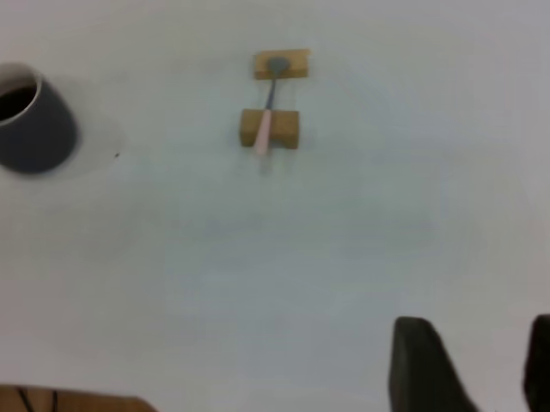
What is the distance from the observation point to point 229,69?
0.597 metres

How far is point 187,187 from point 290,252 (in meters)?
0.127

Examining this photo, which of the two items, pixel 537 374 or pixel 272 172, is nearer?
pixel 537 374

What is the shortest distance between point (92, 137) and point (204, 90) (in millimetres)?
131

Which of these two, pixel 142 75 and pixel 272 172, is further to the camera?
pixel 142 75

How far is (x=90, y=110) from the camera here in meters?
0.578

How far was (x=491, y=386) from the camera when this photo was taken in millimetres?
436

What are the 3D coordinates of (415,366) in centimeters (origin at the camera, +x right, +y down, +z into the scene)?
(2.7, 3.0, 9.9)

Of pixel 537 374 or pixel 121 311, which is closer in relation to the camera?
pixel 537 374

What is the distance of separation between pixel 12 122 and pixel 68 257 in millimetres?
133

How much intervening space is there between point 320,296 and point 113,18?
0.424 m

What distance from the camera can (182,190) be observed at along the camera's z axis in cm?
52.9

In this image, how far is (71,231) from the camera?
0.513 m

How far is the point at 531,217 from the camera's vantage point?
501 millimetres

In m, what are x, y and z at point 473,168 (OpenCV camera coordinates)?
(0.203, -0.042, 0.527)

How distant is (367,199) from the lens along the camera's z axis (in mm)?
516

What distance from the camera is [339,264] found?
0.487 metres

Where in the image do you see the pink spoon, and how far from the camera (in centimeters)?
(266, 120), 52.8 centimeters
